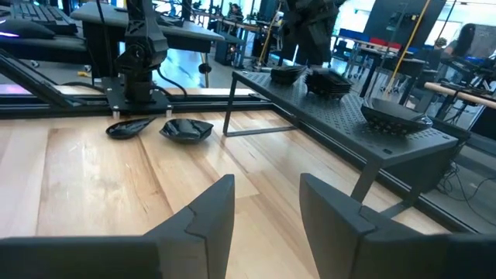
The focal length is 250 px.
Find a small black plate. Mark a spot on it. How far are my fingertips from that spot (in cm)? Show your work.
Where the fingertips would meet: at (270, 184), depth ~ 10.9 cm
Small black plate: at (187, 131), depth ~ 47.4 cm
Forward = object depth - fingertip depth = 47.4 - 10.9 = 36.5 cm
Right of the fingertips ~ -12.0 cm
Down from the fingertips ~ -3.8 cm
Straight-line distance = sqrt(forward**2 + right**2 + down**2) = sqrt(36.5**2 + (-12.0)**2 + (-3.8)**2) = 38.6 cm
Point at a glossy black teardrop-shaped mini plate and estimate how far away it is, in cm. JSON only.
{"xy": [125, 129], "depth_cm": 46.0}
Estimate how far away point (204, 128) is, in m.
0.490
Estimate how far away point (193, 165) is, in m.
0.421
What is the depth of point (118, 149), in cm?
41.7
